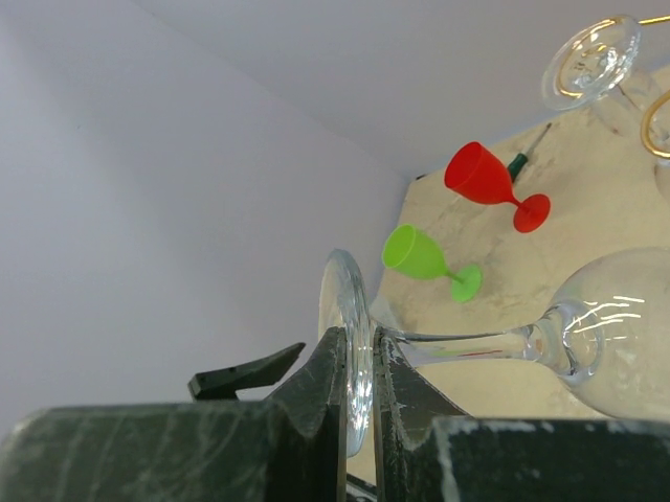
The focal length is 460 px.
For this image, determine the depth of the spot at pixel (95, 134). ~0.868 m
Tell me the distance from the viewpoint to the spot at pixel (144, 252). ~0.872 m
Please tell me whether the spot at pixel (184, 334) or the spot at pixel (289, 189) is farther from the camera. the spot at pixel (289, 189)
I need the actual distance from the spot at pixel (395, 251) to the spot at pixel (95, 134), not the on-screen one. ~0.591 m
Camera distance of the spot at pixel (99, 160)? ~0.862 m
Camera-to-spot at pixel (148, 344) range? ~0.849 m
The spot at pixel (395, 251) — depth? ~0.770 m
